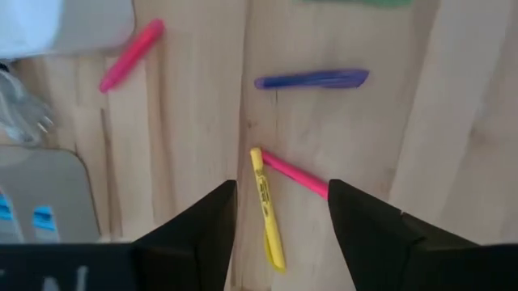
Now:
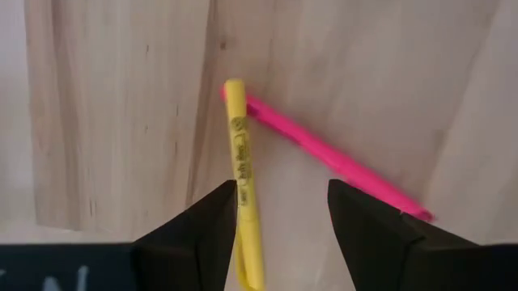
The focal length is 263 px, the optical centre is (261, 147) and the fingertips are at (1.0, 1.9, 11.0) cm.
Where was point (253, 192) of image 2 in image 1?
[271, 208]
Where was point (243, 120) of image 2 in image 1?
[261, 170]
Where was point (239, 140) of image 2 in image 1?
[260, 180]
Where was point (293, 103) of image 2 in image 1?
[291, 156]
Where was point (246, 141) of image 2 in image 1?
[264, 181]
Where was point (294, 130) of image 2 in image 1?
[293, 173]
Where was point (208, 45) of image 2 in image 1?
[241, 126]
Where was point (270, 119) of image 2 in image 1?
[278, 167]
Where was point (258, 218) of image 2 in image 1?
[276, 222]
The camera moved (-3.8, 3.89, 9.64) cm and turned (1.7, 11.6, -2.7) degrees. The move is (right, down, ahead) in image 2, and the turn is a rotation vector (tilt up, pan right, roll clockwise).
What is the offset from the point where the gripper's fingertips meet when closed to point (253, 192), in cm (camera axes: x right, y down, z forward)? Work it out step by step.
In image 1: (271, 208)
Lens distortion: small
With the camera's turn undone = (271, 208) rotated by (-1.7, -11.6, 2.7) degrees = (214, 216)
Disparity in x = 214 − 253 = -39 px
Pixels from centre = 214 − 261 = -47 px
Depth = (focal length × move right − pixels from centre × move ahead) / disparity = (263 × (-3.8) − (-47) × 9.64) / (-39) = (-999.4 − (-453.08)) / (-39) = -546.32 / (-39) = 14.0 cm
Right of the camera = (x − centre x) × depth / focal length = (253 − 261) × 14.0 / 263 = -0.4 cm
Down from the camera = (y − centre y) × depth / focal length = (192 − 147) × 14.0 / 263 = 2.4 cm
Offset = (right, down, depth) − fingertips = (-0.4, 2.4, 14.0) − (1.0, 1.9, 11.0) = (-1.4, 0.5, 3.0) cm
Between the fingers? no
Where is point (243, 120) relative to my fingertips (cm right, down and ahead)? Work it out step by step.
In image 1: (261, 170)
Lens distortion: small
With the camera's turn undone = (261, 170) rotated by (-1.7, -11.6, 2.7) degrees = (206, 177)
Disparity in y = 177 − 120 = 57 px
Pixels from centre = 177 − 147 = 30 px
Depth = (focal length × move down − pixels from centre × move ahead) / disparity = (263 × 3.89 − 30 × 9.64) / 57 = (1023.07 − 289.2) / 57 = 733.87 / 57 = 12.9 cm
Right of the camera = (x − centre x) × depth / focal length = (243 − 261) × 12.9 / 263 = -0.9 cm
Down from the camera = (y − centre y) × depth / focal length = (120 − 147) × 12.9 / 263 = -1.3 cm
Offset = (right, down, depth) − fingertips = (-0.9, -1.3, 12.9) − (1.0, 1.9, 11.0) = (-1.9, -3.2, 1.9) cm
Between the fingers? no
